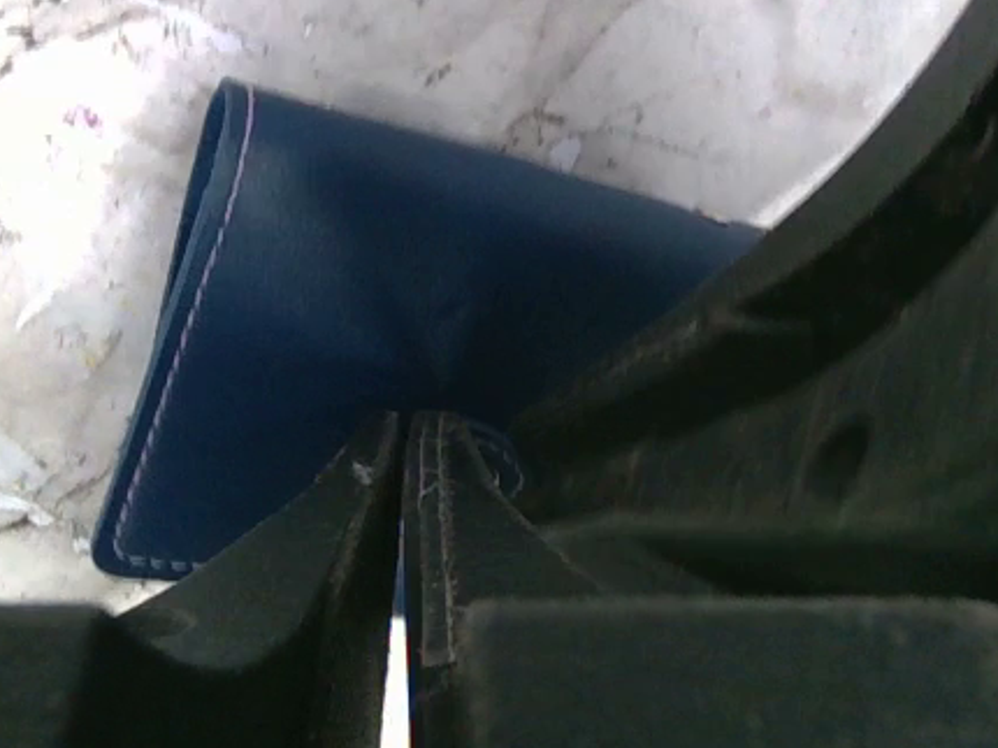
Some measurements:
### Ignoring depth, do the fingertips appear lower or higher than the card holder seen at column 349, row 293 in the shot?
lower

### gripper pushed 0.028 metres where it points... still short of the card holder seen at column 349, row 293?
no

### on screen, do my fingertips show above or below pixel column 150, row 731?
above

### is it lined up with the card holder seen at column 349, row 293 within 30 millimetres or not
yes

